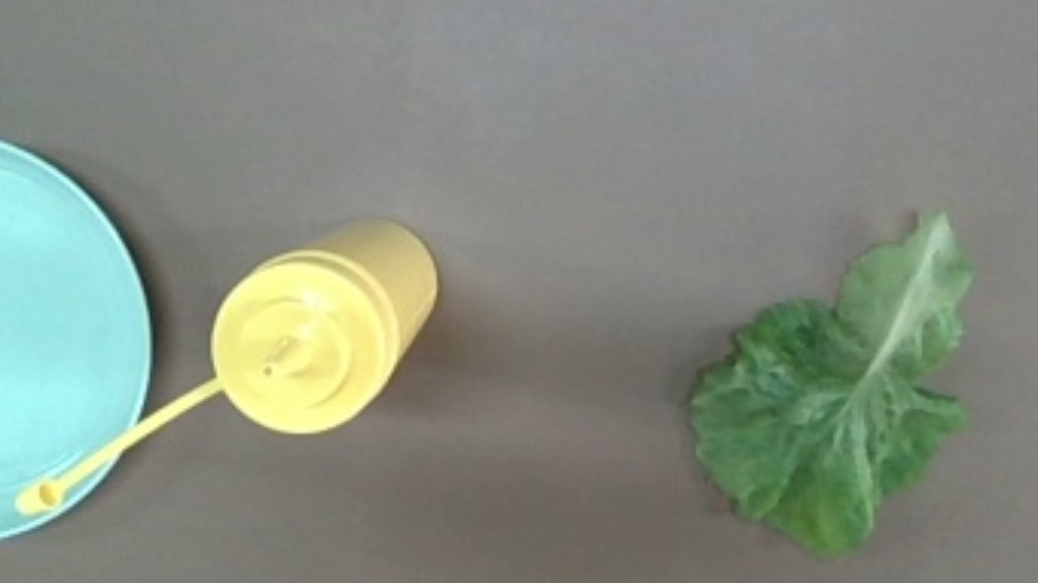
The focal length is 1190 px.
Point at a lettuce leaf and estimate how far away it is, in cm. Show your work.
Position in the image: (838, 395)
Opposite edges: (736, 511), (962, 250)
Apparent size = sqrt((962 - 736)^2 + (511 - 250)^2) = 345 px
Physical size ≈ 16.7 cm
Depth = focal length * physical size / apparent size = 1190 * 16.7 / 345 = 57.6 cm
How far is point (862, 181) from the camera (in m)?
0.57
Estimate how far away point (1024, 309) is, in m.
0.57
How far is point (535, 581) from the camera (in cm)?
59.0
